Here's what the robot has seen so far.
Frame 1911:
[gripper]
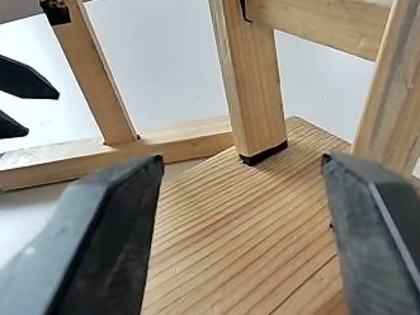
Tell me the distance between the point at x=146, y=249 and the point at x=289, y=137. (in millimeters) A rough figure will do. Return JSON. {"answer_mm": 199}
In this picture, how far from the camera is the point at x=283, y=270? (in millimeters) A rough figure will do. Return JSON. {"answer_mm": 190}
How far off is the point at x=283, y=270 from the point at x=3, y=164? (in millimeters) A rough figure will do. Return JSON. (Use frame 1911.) {"answer_mm": 247}
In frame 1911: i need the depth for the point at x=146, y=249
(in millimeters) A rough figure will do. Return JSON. {"answer_mm": 93}
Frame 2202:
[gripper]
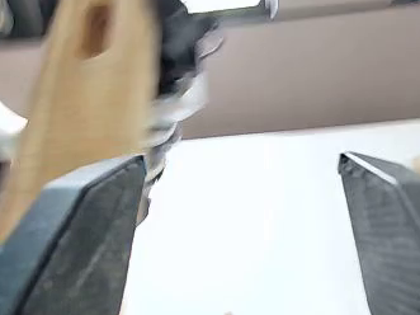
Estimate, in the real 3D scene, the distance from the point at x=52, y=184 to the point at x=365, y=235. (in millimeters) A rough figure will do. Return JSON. {"answer_mm": 67}
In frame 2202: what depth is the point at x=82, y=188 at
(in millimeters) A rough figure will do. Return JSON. {"answer_mm": 74}
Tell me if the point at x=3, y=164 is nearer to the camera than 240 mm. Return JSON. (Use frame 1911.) {"answer": false}
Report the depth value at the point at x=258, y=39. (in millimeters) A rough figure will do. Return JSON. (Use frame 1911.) {"answer_mm": 229}
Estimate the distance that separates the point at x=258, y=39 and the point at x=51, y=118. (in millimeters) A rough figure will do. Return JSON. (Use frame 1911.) {"answer_mm": 271}
